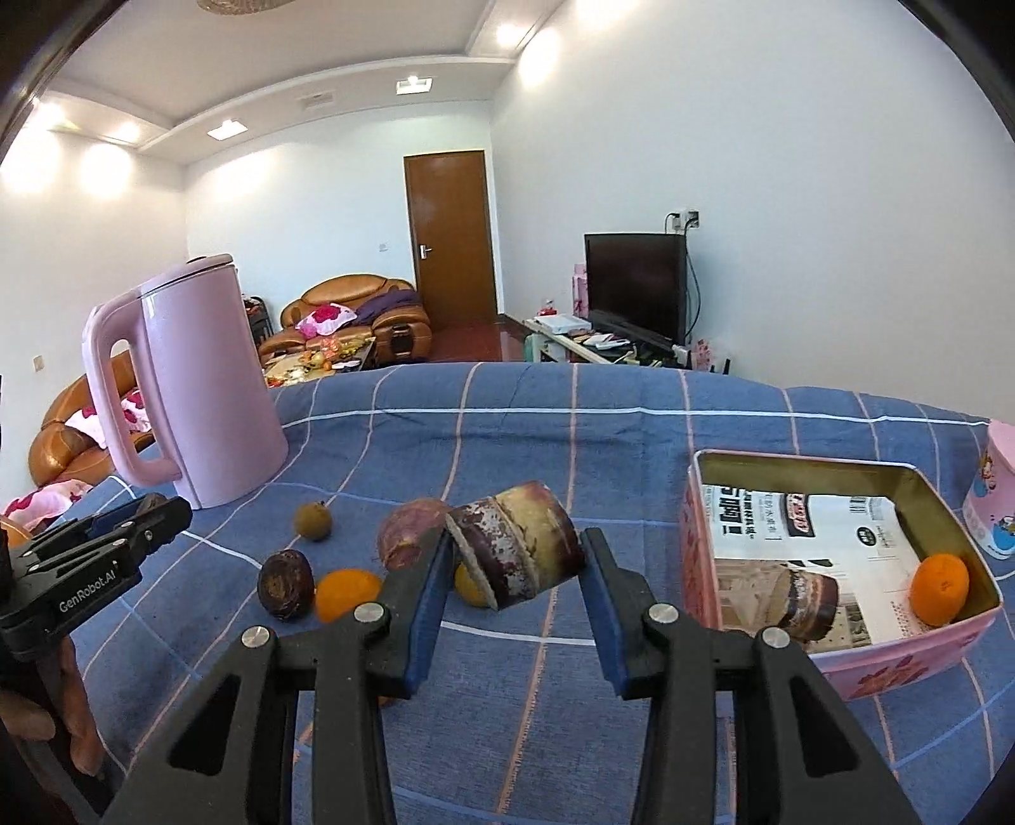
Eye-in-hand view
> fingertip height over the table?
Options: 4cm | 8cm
8cm
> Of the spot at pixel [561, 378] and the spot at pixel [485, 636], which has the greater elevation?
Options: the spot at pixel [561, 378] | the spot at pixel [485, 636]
the spot at pixel [561, 378]
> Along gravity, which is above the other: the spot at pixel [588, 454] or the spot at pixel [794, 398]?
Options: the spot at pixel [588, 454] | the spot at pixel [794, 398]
the spot at pixel [794, 398]
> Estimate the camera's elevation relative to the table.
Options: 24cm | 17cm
17cm
